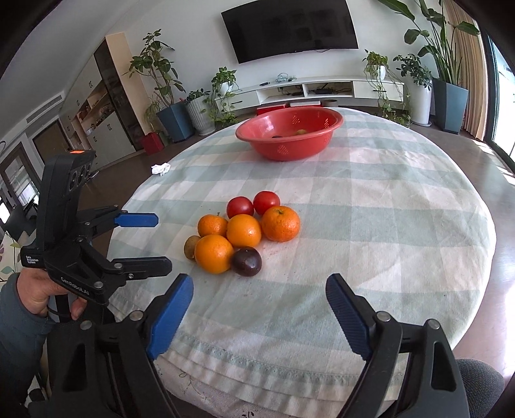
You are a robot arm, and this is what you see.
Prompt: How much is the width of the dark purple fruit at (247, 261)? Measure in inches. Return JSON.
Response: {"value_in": 1.1}

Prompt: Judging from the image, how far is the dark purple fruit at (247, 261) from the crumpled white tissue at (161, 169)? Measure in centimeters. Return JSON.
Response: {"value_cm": 37.1}

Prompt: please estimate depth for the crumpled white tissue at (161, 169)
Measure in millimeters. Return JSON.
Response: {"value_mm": 422}

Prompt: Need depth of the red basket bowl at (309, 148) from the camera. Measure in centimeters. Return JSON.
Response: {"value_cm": 28.3}

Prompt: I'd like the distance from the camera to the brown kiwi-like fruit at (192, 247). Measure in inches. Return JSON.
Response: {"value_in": 8.0}

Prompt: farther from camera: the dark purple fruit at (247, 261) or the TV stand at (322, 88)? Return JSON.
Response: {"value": "TV stand"}

